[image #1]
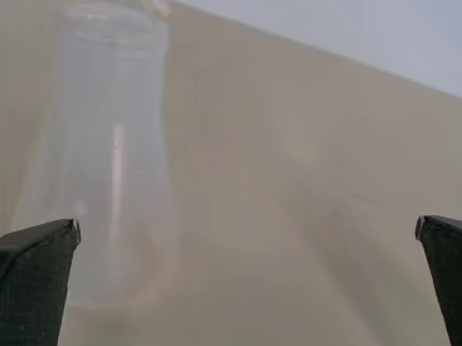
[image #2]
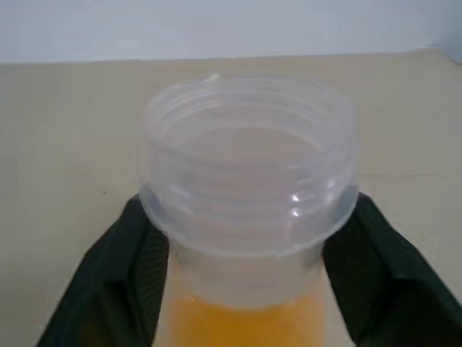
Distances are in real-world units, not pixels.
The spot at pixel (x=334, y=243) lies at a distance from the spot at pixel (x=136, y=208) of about 5.4 centimetres.
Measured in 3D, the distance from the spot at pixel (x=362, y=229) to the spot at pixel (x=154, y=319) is 5.6 centimetres.
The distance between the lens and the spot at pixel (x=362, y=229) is 6.9 centimetres.
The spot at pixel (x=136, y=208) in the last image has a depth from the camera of 7.4 centimetres.
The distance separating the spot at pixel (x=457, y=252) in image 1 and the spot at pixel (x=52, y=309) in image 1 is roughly 7.2 centimetres.
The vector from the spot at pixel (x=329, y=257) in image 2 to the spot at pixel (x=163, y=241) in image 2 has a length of 4.7 centimetres.
